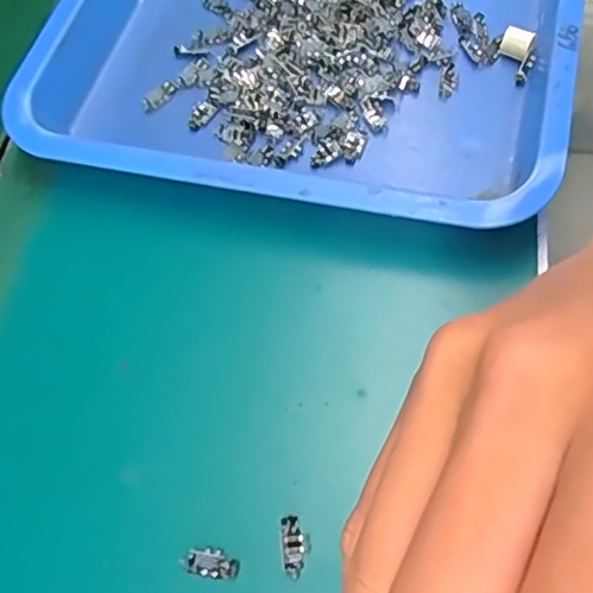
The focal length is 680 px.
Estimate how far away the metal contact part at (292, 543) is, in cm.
32.5
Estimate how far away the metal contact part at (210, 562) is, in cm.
32.2
